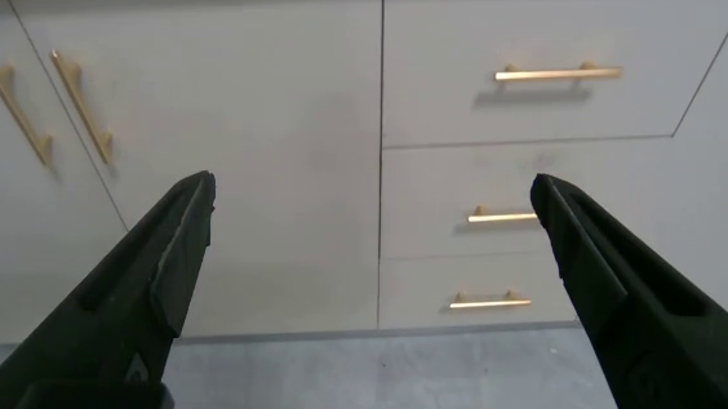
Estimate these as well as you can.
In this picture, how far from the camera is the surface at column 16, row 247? 64.5 cm from the camera.
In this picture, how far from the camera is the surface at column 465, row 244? 68.5 cm from the camera.
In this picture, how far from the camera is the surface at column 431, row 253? 69.4 cm from the camera.
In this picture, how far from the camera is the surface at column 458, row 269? 72.8 cm from the camera.
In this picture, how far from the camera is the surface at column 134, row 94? 47.3 cm from the camera.
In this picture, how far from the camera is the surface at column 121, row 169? 54.5 cm from the camera.
